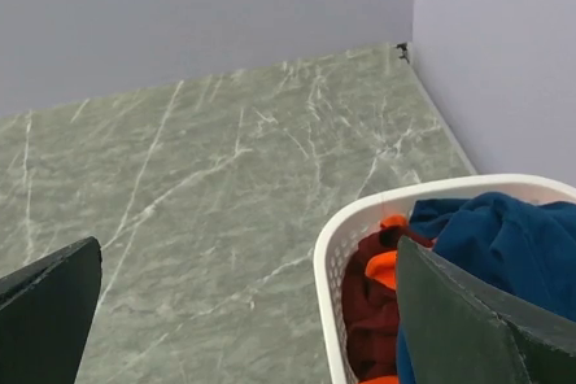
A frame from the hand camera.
> If the gripper moves 0.3 m straight forward, do its fingertips overshoot the position level with the white perforated basket near (x=361, y=217)?
(1) No (2) Yes
2
> In the camera view, which horizontal direction from the white perforated basket near (x=361, y=217) is the gripper in?
(1) left (2) right
1
